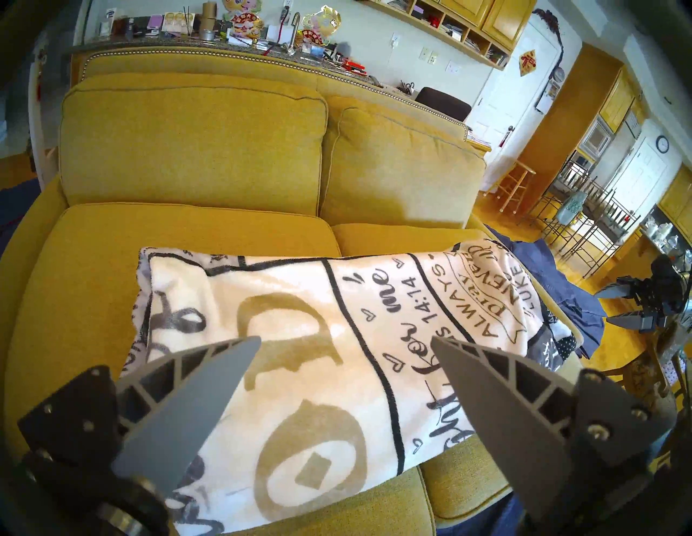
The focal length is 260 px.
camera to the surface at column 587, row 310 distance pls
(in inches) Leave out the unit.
86
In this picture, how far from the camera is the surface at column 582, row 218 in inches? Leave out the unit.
119
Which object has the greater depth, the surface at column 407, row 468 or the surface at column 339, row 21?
surface at column 339, row 21
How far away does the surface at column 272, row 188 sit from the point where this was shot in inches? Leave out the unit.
25
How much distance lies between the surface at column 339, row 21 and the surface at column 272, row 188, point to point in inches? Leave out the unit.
76
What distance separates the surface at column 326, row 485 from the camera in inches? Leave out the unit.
10
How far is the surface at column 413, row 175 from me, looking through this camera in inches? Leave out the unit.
31
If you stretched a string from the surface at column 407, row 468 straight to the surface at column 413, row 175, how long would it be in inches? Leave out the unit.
29
